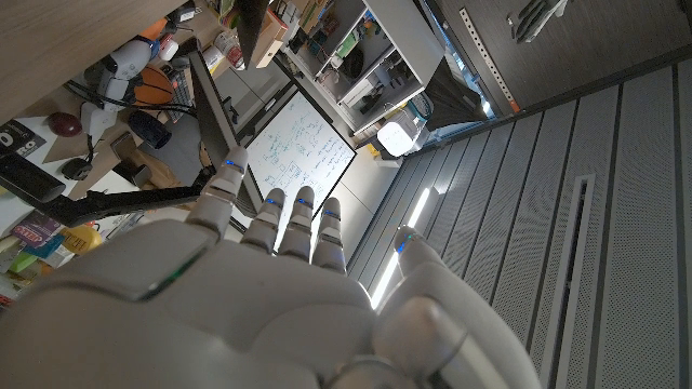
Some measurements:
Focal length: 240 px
### How far does the point at column 464, row 55 lie from the point of view of this shot, in cm?
The image puts the point at column 464, row 55 at a depth of 196 cm.

### What's the z-distance of the point at column 438, row 187 from the camera, in cm?
The distance between the lens and the point at column 438, row 187 is 231 cm.

### How far back from the lens is the point at column 324, row 15, in cm?
Seen from the camera, the point at column 324, row 15 lies at a depth of 211 cm.

### camera-to-point at column 350, row 174 minus camera-to-point at column 252, row 116, in cm?
The extra depth of the point at column 350, row 174 over the point at column 252, row 116 is 61 cm.

### Find out if the point at column 301, row 129 is farther than 500 cm from the camera
True or false?
false

### Kindly provide the distance between the point at column 350, row 174 and the point at column 252, row 116. Measure in cm.
The Euclidean distance from the point at column 350, row 174 to the point at column 252, row 116 measures 116 cm.

### Range to the point at column 377, row 71, in cm?
In this image, the depth of the point at column 377, row 71 is roughly 204 cm.

### What is the Euclidean distance between the point at column 301, row 129 and the point at column 377, row 71, in cm?
Taking depth into account, the point at column 301, row 129 and the point at column 377, row 71 are 80 cm apart.

